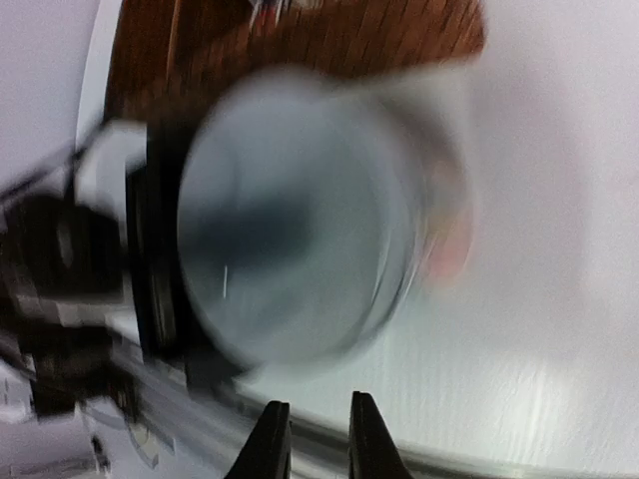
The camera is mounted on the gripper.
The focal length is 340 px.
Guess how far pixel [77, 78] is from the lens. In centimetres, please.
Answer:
roughly 52.5cm
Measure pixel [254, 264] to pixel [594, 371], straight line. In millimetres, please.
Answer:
roughly 159mm
